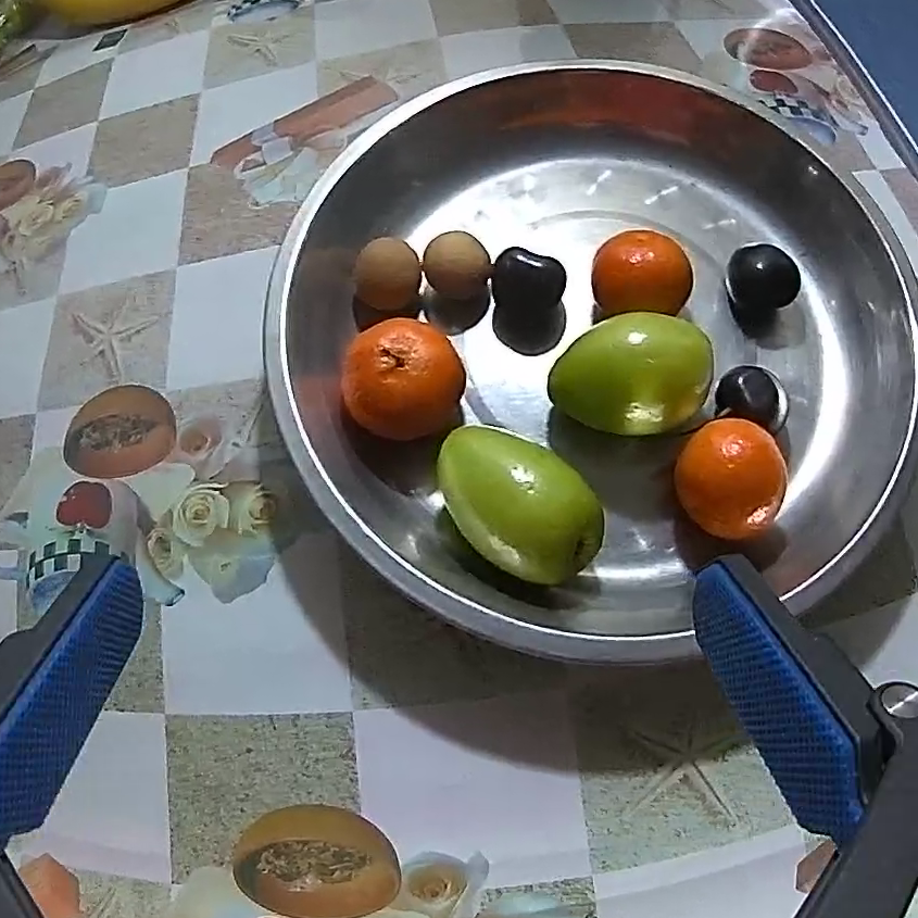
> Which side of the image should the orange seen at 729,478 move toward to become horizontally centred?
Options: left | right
left
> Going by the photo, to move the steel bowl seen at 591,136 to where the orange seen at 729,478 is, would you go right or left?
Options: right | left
right
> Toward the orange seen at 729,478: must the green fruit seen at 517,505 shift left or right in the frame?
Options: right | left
right
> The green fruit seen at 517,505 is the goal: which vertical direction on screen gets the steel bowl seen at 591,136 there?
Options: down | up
down
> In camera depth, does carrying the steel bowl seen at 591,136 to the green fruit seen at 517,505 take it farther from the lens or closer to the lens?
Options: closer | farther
closer
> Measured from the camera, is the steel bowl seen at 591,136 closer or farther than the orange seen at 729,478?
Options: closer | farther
farther
